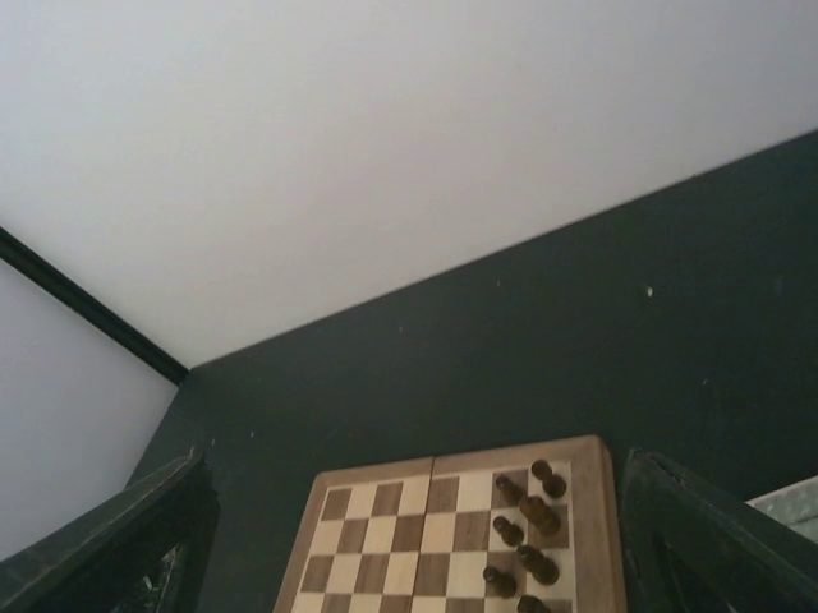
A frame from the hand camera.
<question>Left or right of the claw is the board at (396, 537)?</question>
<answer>Left</answer>
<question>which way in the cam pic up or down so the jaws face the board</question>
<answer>Down</answer>
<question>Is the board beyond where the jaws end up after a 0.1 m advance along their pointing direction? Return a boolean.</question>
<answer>True</answer>
